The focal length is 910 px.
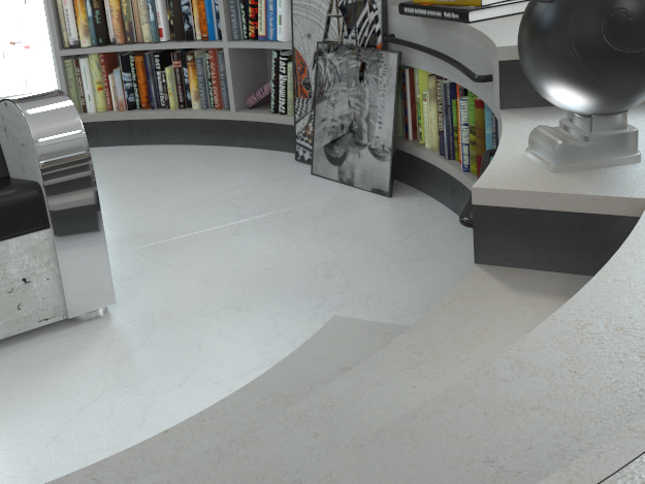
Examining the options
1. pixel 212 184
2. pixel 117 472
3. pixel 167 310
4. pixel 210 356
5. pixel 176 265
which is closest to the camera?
pixel 117 472

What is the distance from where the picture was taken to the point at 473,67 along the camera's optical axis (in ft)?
9.37

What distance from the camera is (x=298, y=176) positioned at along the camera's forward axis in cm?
383

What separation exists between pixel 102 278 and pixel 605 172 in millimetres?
1438

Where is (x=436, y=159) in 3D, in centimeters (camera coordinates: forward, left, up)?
(336, -41, 30)

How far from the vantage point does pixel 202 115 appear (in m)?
4.38

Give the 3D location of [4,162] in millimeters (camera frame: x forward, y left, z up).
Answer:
(2802, 997, 247)

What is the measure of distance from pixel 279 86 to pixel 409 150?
0.87 metres

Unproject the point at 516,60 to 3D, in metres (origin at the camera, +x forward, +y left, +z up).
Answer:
(2.47, -0.52, 0.49)

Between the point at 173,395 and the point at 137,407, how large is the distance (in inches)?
3.6

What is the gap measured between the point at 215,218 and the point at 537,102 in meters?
1.39

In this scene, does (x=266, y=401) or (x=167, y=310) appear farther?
(x=167, y=310)

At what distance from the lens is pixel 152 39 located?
433cm

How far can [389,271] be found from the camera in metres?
2.85

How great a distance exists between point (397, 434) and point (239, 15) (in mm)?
3301

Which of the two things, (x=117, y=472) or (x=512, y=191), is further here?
(x=512, y=191)

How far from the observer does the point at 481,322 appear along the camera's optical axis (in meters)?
1.75

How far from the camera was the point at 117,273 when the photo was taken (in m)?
3.00

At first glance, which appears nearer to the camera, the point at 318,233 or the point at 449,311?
the point at 449,311

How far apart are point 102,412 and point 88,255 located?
0.56 metres

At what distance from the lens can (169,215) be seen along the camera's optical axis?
3.51m

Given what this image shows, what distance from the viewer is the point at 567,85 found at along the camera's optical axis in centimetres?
189

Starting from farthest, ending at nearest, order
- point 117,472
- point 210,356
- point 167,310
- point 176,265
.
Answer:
point 176,265 → point 167,310 → point 210,356 → point 117,472
